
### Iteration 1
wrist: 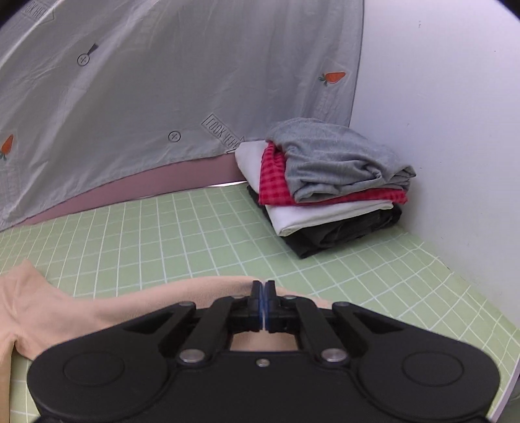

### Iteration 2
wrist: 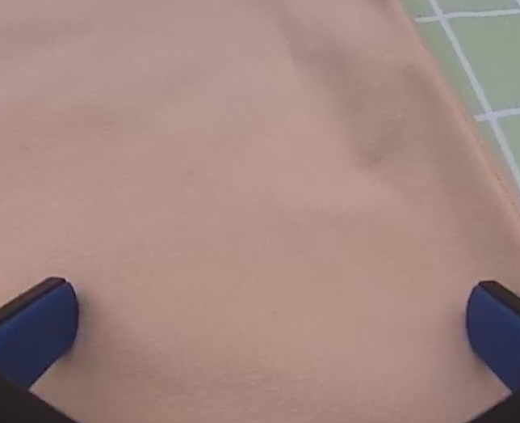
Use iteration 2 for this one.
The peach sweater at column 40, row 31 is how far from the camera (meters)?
0.200 m
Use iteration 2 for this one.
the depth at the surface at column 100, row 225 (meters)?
0.165 m
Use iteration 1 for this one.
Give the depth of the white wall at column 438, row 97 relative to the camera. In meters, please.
0.316 m
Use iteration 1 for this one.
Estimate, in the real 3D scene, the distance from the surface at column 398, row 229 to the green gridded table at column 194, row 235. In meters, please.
0.414 m
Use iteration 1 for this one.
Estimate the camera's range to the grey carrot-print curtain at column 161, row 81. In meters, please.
0.412 m
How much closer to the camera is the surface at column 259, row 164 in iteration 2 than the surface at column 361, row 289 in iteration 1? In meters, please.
0.152 m
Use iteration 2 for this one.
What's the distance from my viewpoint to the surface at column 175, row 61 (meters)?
0.193 m
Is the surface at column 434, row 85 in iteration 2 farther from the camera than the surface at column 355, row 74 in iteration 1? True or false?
false
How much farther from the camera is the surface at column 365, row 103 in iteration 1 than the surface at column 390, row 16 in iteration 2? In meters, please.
0.299 m
